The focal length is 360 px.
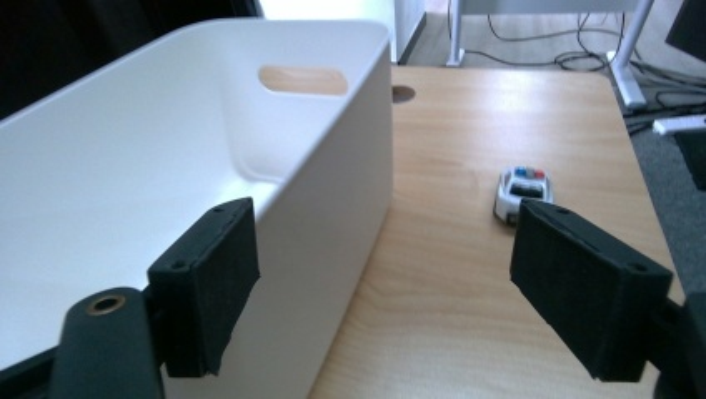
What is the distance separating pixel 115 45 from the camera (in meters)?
1.328

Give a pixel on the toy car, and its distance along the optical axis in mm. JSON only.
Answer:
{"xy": [523, 190], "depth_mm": 276}

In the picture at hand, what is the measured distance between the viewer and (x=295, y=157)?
0.350m

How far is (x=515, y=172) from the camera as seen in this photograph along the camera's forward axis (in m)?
0.285

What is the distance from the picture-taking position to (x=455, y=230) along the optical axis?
0.294 meters

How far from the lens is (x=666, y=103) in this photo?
4.703 ft

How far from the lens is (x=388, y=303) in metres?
0.254

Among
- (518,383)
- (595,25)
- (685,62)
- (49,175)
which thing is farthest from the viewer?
(595,25)

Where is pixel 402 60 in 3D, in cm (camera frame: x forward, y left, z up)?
(191.6, -26.4, 73.4)

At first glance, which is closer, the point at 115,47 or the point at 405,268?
the point at 405,268

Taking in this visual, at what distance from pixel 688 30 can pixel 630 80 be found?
0.776 ft

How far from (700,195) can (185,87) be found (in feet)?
4.687

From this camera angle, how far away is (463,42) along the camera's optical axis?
2.077 m

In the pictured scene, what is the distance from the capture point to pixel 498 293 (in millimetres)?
248

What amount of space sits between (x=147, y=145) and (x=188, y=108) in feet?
0.168

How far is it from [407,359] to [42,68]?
1484mm

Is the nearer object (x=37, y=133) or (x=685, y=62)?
(x=37, y=133)

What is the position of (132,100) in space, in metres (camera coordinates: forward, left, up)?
(0.275, 0.168, 0.075)
